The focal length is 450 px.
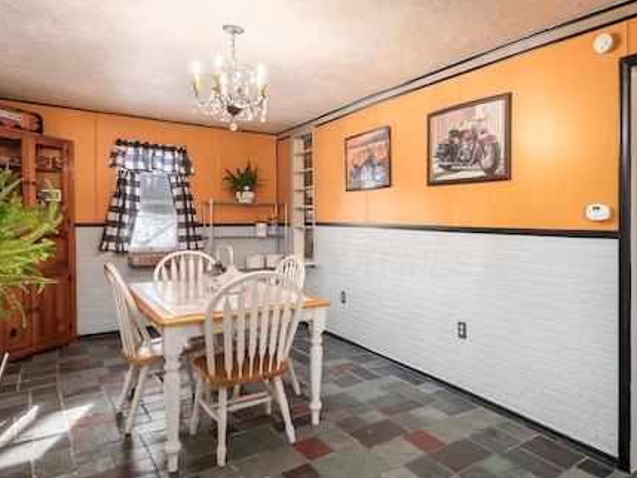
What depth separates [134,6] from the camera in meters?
2.67

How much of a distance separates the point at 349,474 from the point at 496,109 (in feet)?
7.75

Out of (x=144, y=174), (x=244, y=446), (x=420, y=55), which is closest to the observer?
(x=244, y=446)

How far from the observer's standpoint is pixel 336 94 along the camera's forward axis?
4.23 m

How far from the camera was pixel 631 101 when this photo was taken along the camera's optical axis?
7.11ft

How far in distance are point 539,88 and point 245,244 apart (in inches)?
167

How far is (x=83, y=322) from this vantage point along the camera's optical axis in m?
5.12

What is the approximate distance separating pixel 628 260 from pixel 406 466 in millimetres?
1554

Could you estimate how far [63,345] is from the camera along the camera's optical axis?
4.80 metres

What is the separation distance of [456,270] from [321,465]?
166 centimetres

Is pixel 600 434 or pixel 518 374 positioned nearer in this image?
pixel 600 434

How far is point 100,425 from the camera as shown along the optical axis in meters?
2.92

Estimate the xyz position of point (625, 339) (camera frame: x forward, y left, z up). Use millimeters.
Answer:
(2137, -1584, -515)

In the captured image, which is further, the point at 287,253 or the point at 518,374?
the point at 287,253

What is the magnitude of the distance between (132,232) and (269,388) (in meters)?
3.29

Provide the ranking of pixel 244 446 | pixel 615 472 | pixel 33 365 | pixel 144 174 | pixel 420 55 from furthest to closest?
pixel 144 174, pixel 33 365, pixel 420 55, pixel 244 446, pixel 615 472

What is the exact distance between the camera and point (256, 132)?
19.9 feet

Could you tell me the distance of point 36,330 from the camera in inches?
176

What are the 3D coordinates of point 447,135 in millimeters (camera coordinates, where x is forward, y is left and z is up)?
(3317, -967, 763)

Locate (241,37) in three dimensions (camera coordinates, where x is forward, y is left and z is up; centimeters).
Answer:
(301, 46, 125)

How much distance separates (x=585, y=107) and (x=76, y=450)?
3350 millimetres

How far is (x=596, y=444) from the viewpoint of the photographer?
224cm

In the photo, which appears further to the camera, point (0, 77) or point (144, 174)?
point (144, 174)
